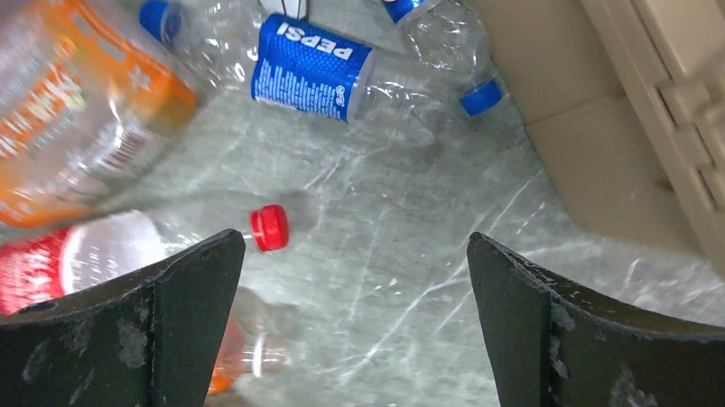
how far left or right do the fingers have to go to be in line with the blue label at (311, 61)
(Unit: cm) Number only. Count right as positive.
-3.6
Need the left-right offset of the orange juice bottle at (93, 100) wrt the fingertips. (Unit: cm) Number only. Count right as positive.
-16.6
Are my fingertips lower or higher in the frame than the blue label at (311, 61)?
lower
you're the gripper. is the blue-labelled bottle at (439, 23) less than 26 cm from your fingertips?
yes
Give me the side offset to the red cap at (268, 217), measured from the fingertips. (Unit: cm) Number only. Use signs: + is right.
-6.4
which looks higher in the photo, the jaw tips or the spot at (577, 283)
the jaw tips
